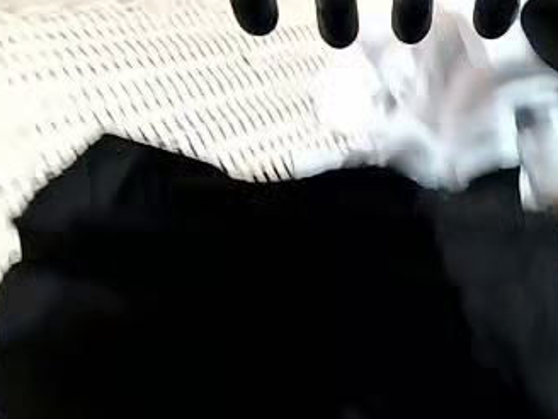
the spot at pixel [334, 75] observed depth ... 29.6 centimeters
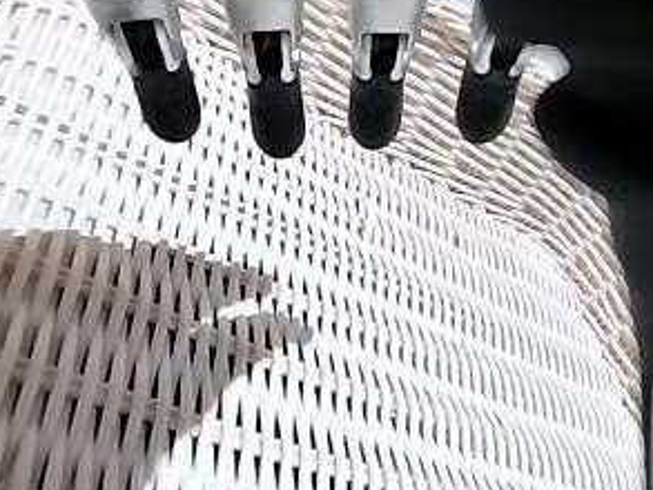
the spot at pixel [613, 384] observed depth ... 28.7 centimeters
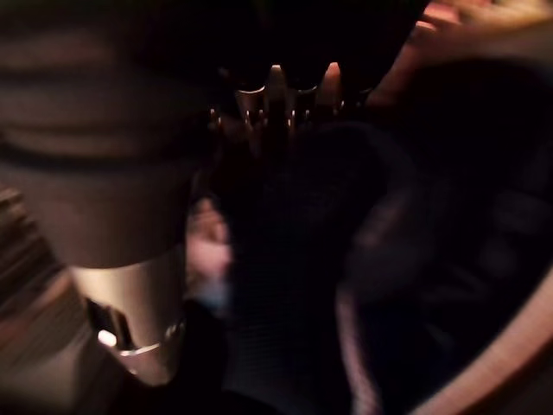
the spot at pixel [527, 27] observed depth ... 10.6 centimeters
